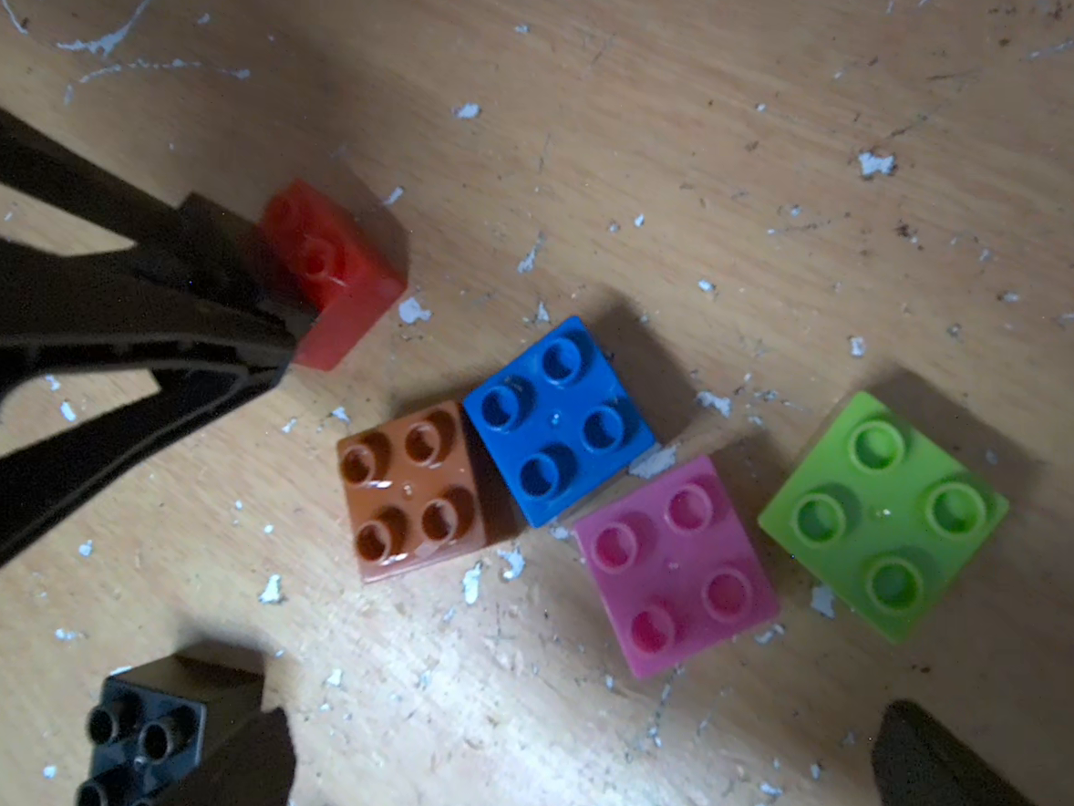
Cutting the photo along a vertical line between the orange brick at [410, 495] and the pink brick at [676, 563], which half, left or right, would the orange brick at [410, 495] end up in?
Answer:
Left.
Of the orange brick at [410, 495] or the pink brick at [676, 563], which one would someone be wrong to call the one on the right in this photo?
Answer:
The orange brick.
